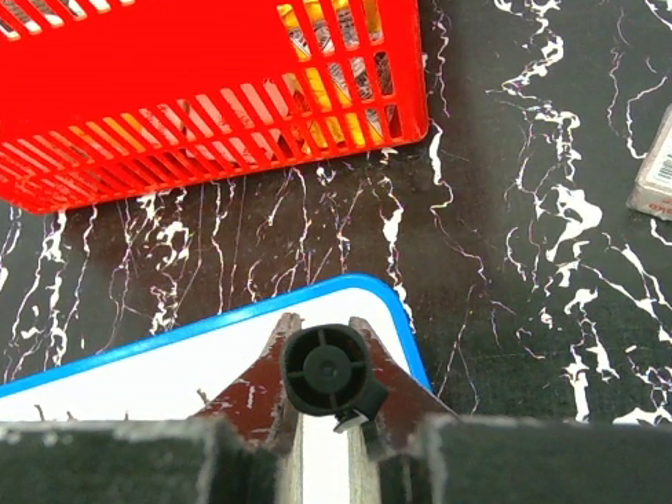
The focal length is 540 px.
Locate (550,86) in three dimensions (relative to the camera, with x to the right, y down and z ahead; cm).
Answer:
(16.3, -12.6, 41.1)

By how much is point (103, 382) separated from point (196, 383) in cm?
4.4

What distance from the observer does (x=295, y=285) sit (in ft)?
1.305

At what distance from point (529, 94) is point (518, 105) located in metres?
0.013

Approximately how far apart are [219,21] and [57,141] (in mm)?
182

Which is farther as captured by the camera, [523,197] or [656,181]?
[523,197]

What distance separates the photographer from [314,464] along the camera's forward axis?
0.228 m

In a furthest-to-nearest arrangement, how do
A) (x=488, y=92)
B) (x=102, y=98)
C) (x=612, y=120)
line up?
(x=488, y=92) → (x=612, y=120) → (x=102, y=98)

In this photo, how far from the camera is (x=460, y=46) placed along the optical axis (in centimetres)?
45.8

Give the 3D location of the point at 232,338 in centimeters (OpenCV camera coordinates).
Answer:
(-4.4, 3.7, 22.8)

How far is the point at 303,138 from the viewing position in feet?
1.446

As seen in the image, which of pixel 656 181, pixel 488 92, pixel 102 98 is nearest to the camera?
pixel 656 181

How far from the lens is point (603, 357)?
0.310 m

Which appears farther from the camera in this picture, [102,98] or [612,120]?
[612,120]

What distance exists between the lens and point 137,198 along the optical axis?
0.491 m

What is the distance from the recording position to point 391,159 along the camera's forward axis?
424 mm

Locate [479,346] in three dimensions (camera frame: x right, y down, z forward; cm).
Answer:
(9.0, 5.9, 33.5)

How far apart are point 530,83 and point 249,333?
12.38 inches

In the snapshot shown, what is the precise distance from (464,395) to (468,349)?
30mm

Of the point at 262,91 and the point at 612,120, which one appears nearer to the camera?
the point at 262,91

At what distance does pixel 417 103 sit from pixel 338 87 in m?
0.056

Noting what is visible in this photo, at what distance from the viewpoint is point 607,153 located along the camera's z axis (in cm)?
36.9

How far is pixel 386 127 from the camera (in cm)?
39.1
